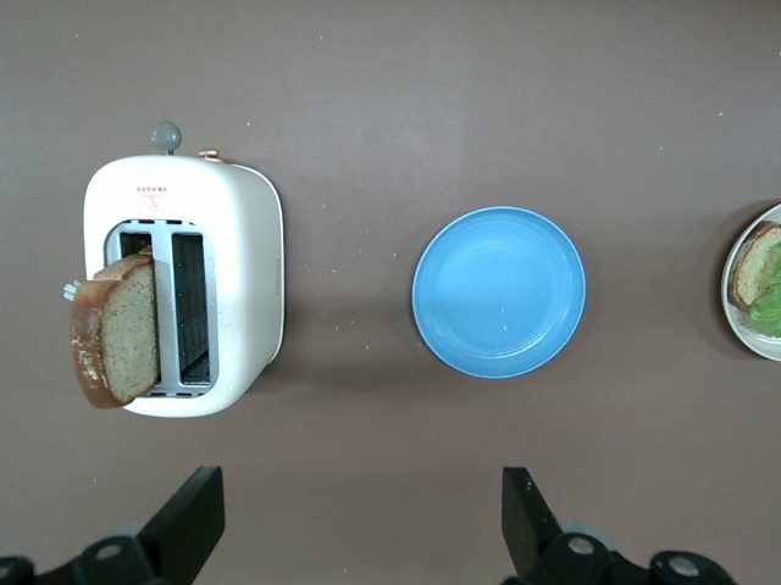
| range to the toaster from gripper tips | 28.6 centimeters |
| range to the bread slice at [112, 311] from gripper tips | 25.8 centimeters |
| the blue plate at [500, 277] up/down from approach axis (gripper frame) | 5.2 centimeters up |
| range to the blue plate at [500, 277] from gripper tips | 41.7 centimeters |
